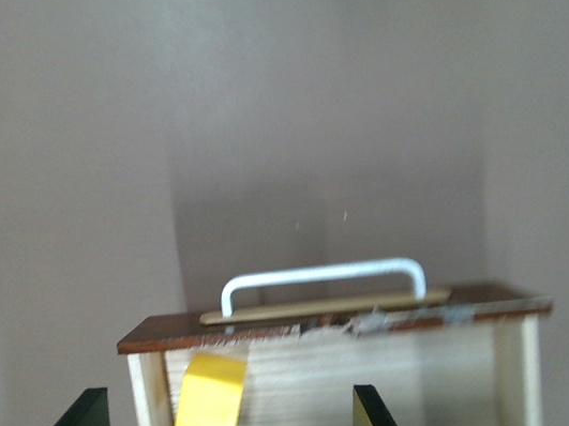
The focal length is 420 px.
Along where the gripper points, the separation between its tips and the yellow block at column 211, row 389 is 6.4 in.
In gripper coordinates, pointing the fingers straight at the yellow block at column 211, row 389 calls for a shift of 1.0 in left and 3.0 in down.
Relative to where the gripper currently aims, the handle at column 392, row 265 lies 4.7 in right and 0.9 in up.
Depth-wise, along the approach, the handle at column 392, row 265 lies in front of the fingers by 6.6 in.
